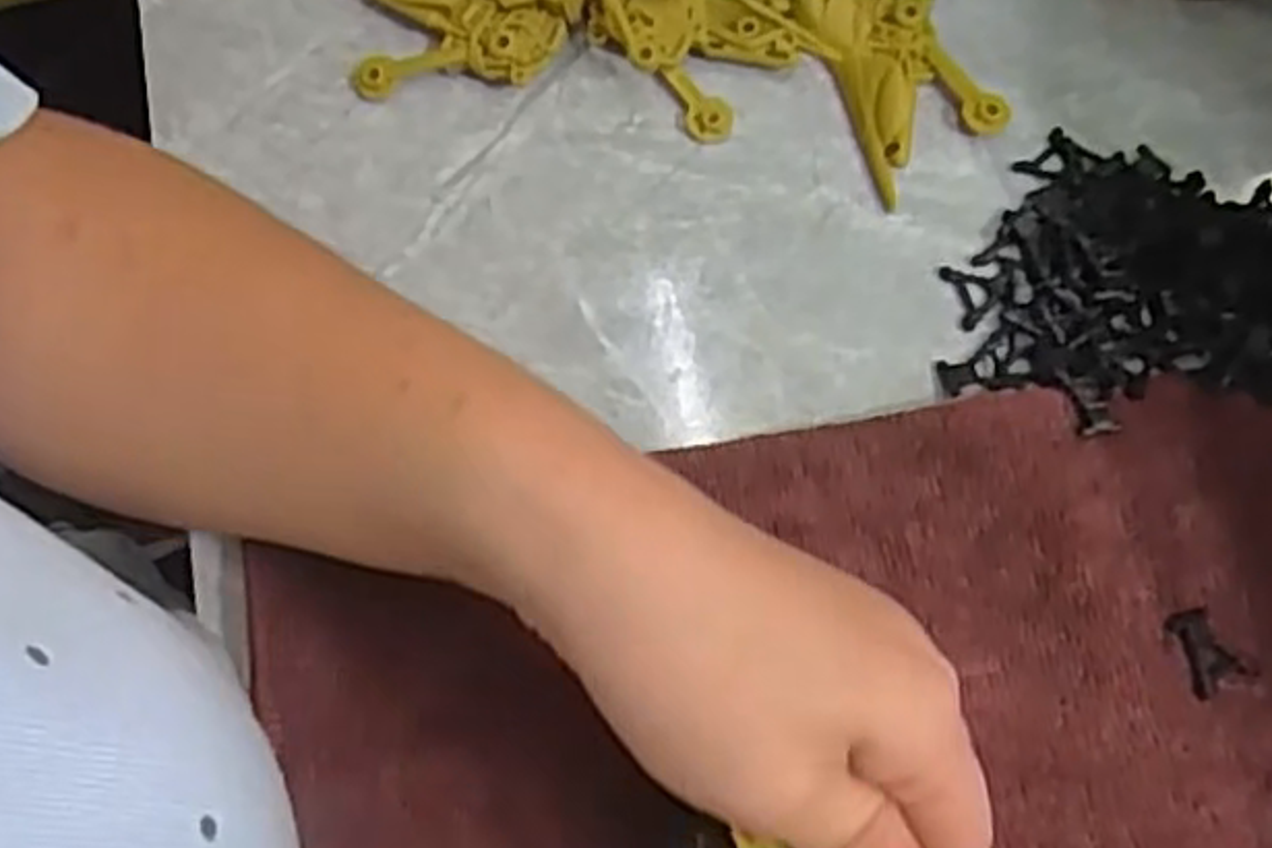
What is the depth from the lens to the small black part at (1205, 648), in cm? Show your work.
Edge pixels: (1177, 610), (1215, 696)
Real size across the view ≈ 2.4 cm
Apparent size = √((1215 - 1177)² + (696 - 610)²) = 94 px
Focal length ≈ 1320 px
Distance from the camera = focal length × real size / apparent size = 1320 × 2.4 / 94 = 33.7 cm
